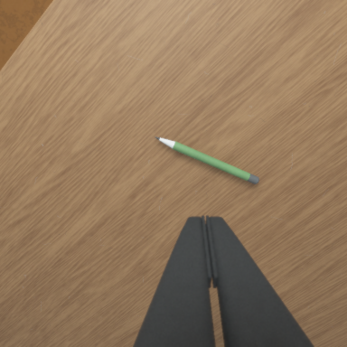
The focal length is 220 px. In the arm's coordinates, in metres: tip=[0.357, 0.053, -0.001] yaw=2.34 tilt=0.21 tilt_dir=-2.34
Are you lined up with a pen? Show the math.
Pen: pixel (211, 161)
Spot straight below the gripper: (195, 165)
Gap right in the picture ≈ 0.013 m
Gap up in the picture ≈ 0.006 m
Picture right, in the arm's axes = (cos(yaw), sin(yaw)) = (cos(2.34), sin(2.34)) = (-0.696, 0.718)
Picture up, in the arm's axes = (-sin(yaw), cos(yaw)) = (-0.718, -0.696)
Move = gap right × picture right + gap up × picture up = 0.013 × (-0.696, 0.718) + 0.006 × (-0.718, -0.696) = (-0.013, 0.005) m
Target = tip + move = (0.357, 0.053) + (-0.013, 0.005) = (0.344, 0.058) m
Distance to move = √((-0.013)² + 0.005²) = 0.014 m
Lined up (within 0.02 m)? 0.014 < 0.02, so yes
